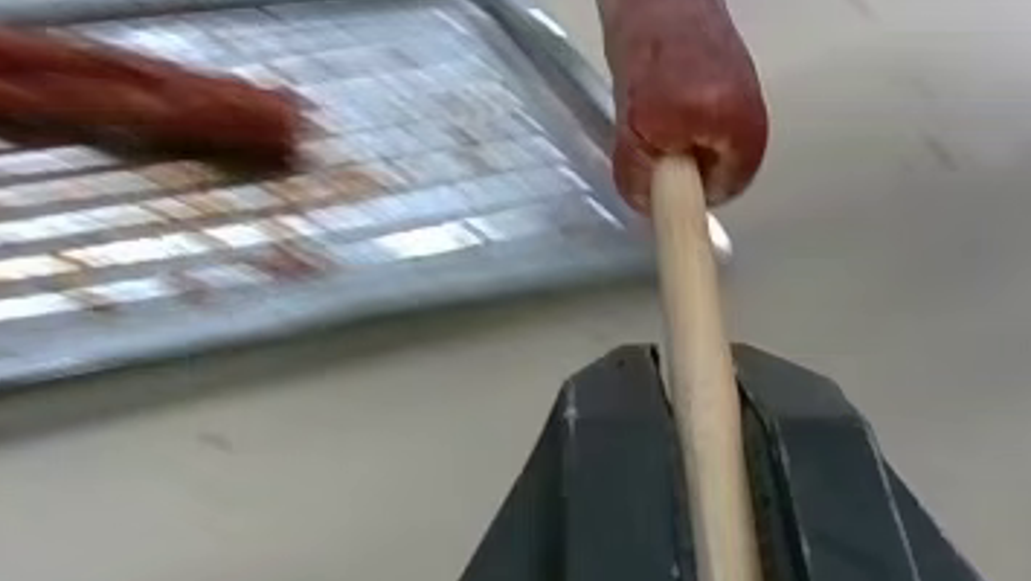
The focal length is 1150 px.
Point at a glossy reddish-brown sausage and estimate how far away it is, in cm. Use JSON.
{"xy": [683, 76], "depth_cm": 13.1}
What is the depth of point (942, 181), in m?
0.315
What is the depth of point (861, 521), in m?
0.071
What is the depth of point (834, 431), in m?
0.078
